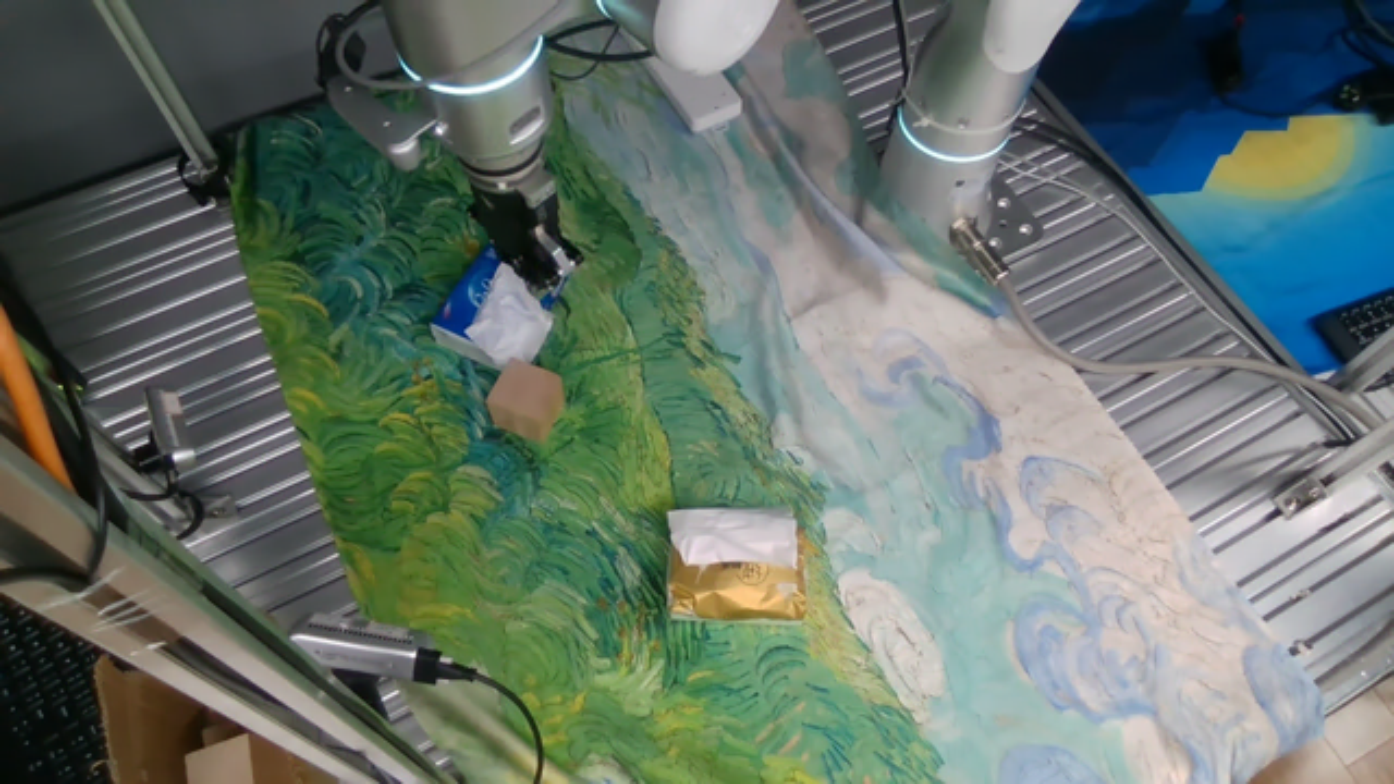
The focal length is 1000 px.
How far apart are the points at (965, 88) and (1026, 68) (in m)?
0.059
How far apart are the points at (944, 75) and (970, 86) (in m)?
0.029
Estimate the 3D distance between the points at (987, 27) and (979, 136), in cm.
15.0
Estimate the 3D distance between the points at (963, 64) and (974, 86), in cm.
2.6
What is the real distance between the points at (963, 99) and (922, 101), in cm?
5.1
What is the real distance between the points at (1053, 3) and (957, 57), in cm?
10.2
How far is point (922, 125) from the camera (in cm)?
106.4
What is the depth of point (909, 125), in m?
1.085
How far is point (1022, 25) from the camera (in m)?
0.905
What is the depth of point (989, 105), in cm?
100.8
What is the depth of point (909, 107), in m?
1.073
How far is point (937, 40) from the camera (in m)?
0.990
